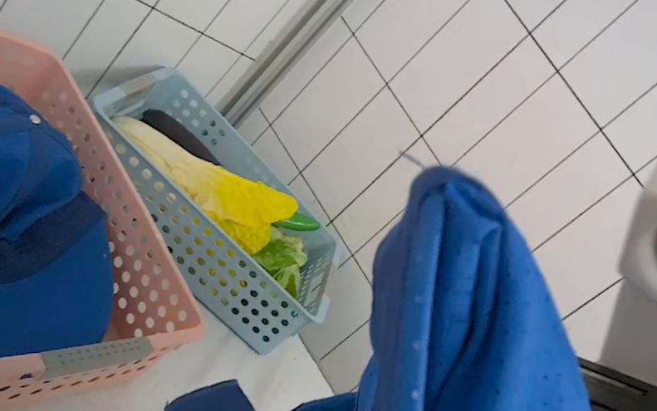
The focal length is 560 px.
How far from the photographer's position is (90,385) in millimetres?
424

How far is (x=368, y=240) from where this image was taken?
2.427 ft

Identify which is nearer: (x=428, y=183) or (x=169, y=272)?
(x=428, y=183)

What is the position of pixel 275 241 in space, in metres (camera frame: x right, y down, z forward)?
(-0.056, 0.042, 0.636)

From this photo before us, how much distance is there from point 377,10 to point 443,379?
71.3 centimetres

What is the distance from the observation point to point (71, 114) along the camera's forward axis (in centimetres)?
52.4

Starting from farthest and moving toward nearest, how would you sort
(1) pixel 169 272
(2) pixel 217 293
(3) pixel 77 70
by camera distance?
(3) pixel 77 70 → (2) pixel 217 293 → (1) pixel 169 272

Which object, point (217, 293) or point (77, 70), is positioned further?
point (77, 70)

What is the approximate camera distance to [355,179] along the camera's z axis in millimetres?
755

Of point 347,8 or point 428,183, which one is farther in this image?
point 347,8

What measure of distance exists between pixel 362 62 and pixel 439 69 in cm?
10.5

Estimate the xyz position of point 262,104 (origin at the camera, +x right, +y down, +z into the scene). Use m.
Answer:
(-0.086, -0.126, 0.828)

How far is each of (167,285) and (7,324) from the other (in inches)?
4.38

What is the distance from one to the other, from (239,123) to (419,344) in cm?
77.9

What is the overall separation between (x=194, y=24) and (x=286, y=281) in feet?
0.987

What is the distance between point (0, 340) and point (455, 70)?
0.544 m

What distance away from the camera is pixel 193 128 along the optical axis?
28.32 inches

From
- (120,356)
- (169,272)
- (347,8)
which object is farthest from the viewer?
(347,8)

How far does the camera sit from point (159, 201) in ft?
1.759

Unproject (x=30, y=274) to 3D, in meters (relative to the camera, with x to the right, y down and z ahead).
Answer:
(-0.214, 0.051, 0.425)

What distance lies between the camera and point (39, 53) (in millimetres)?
526

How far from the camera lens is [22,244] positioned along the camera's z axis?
435 millimetres

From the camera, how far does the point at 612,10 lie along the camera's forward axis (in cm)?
62.2
